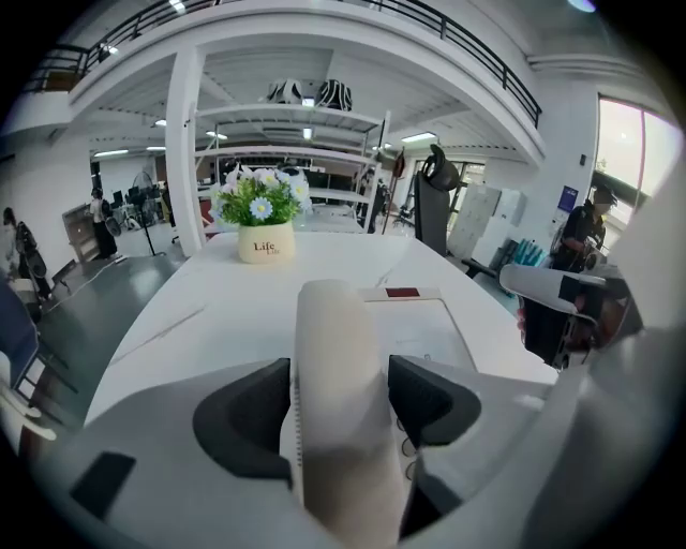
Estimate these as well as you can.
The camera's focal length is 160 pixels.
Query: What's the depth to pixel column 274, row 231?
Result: approx. 28.8 cm
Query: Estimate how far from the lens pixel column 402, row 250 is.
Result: approx. 46.0 cm
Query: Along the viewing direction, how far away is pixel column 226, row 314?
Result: approx. 19.5 cm
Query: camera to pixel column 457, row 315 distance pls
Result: approx. 24.7 cm
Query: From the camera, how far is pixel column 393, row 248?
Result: approx. 46.5 cm
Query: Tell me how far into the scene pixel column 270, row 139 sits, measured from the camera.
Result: approx. 441.6 cm
